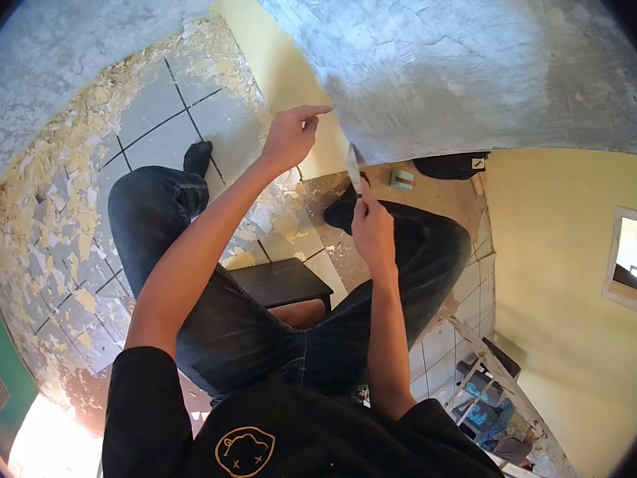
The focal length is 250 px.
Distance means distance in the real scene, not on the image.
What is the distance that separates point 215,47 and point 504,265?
189.3cm

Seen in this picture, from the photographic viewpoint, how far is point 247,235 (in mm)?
832

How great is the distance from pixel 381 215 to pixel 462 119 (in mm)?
194

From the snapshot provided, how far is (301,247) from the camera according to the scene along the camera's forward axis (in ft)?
2.949

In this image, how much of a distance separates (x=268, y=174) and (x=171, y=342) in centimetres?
24.4

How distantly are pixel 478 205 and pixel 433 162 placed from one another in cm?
49.6

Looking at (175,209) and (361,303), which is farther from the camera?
(361,303)

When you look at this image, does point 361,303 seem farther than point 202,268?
Yes

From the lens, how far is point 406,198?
102.0cm

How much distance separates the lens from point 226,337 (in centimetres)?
35.6

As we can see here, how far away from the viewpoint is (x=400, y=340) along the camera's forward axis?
0.357 m

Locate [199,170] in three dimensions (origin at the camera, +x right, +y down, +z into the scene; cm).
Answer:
(-39.0, -22.6, 71.6)

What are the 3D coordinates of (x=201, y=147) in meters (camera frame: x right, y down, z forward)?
(-0.387, -0.307, 0.714)

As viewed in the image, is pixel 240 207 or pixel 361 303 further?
pixel 361 303

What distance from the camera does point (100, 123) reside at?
0.548m

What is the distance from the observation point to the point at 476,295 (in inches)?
52.27

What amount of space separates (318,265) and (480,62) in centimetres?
84.3

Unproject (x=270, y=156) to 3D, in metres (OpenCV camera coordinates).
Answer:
(-0.062, -0.108, 0.307)

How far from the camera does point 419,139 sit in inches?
11.63

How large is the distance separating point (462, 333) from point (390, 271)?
33.51 inches

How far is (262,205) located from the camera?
0.829 meters
